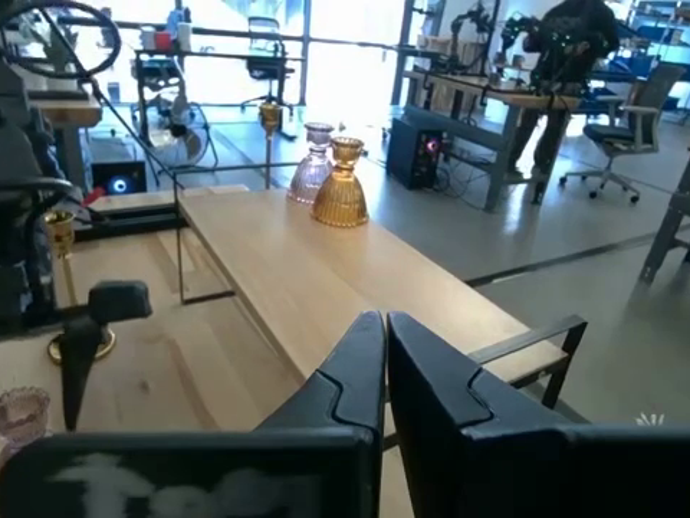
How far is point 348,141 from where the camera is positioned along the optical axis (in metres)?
0.524

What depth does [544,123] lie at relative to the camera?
3.580m

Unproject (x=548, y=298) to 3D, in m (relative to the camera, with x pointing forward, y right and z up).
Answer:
(2.445, 1.070, -0.208)

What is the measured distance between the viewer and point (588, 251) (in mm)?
3027

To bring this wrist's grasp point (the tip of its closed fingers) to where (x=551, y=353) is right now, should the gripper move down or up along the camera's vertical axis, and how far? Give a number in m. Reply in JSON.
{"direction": "down", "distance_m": 0.052}

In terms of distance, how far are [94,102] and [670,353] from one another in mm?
2593

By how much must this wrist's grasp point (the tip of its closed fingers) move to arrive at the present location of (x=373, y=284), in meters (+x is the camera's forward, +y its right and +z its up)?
(0.317, 0.014, -0.005)

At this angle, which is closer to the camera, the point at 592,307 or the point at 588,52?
the point at 592,307

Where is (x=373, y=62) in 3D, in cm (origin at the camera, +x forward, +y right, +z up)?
(451.0, 27.1, 190.2)

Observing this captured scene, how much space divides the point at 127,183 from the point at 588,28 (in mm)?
3112

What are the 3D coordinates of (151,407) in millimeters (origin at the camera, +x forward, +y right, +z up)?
(456, -188, -145)

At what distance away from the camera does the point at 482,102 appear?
11.438ft

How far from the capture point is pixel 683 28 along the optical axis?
451.1cm

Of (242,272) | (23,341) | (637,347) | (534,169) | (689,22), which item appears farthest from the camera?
(689,22)

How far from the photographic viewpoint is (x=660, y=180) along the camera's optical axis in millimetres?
4291

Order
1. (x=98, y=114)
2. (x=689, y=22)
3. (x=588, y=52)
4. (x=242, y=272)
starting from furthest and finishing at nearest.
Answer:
(x=689, y=22)
(x=588, y=52)
(x=98, y=114)
(x=242, y=272)

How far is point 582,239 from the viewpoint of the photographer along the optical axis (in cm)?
317.4

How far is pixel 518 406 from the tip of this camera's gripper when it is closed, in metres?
0.047

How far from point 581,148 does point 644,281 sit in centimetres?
260.8

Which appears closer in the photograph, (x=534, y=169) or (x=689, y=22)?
(x=534, y=169)

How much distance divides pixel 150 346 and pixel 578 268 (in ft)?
9.113

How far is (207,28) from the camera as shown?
383.0cm

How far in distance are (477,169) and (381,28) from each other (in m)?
1.770

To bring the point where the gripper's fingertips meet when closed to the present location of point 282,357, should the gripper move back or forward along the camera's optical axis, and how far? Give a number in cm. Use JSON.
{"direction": "forward", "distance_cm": 22.2}

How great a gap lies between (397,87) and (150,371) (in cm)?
453.7

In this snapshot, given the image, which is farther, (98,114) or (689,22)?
(689,22)

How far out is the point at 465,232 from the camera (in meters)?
3.108
